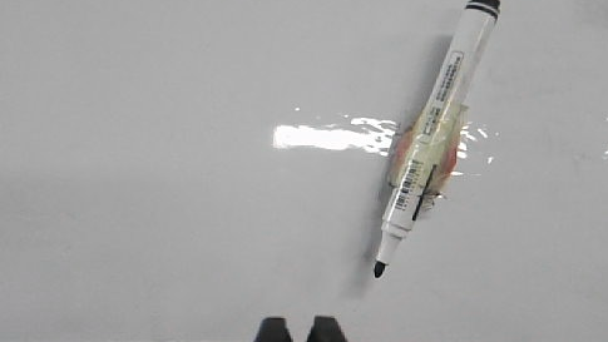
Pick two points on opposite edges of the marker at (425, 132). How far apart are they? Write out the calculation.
Physical size ≈ 1.7 cm
Edge pixels: (412, 128), (448, 141)
Apparent size = √((448 - 412)² + (141 - 128)²) = 38 px
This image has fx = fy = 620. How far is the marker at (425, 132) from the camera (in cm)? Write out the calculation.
Distance from the camera = focal length × physical size / apparent size = 620 × 1.7 / 38 = 27.7 cm
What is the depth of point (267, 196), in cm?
29.7
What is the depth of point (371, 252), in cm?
30.4
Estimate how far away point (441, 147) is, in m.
0.28
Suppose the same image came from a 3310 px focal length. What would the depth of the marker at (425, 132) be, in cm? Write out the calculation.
Distance from the camera = focal length × physical size / apparent size = 3310 × 1.7 / 38 = 148.1 cm
